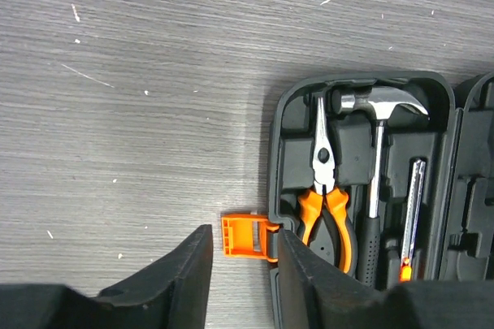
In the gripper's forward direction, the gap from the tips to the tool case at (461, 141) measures one hundred twenty-seven millimetres.
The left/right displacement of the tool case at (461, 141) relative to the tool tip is one hundred eighty-three millimetres to the right.
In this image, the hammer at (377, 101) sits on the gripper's right.
